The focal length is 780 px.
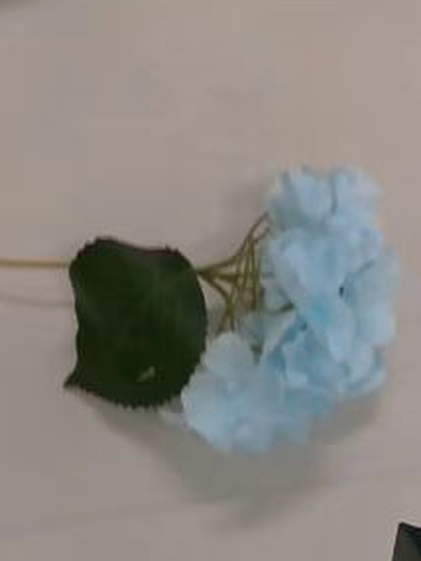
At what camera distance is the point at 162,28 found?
0.546 metres

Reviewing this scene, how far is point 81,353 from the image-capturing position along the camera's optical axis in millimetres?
420

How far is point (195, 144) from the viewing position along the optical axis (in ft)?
1.638

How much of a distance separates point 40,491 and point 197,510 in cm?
8.0

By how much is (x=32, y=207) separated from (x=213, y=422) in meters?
0.186

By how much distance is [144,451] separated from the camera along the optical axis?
414 millimetres

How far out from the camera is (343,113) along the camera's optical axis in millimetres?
509

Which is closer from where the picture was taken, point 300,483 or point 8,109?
point 300,483

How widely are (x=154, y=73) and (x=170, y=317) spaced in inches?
8.55

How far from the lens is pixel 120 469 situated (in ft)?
1.346

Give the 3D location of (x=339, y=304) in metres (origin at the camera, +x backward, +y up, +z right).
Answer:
(-0.362, -0.009, 0.057)

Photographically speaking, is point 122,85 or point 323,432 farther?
point 122,85

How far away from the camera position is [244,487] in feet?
1.335

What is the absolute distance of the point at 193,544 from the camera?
1.298 feet

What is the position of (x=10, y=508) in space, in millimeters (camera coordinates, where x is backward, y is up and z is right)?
(-402, -115, -102)

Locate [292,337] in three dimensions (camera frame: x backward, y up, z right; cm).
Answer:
(-36.8, -2.5, 3.6)

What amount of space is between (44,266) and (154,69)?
16.6 cm

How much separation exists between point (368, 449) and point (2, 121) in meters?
0.306

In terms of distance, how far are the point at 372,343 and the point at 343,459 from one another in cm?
6.2

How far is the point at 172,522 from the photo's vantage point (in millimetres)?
400
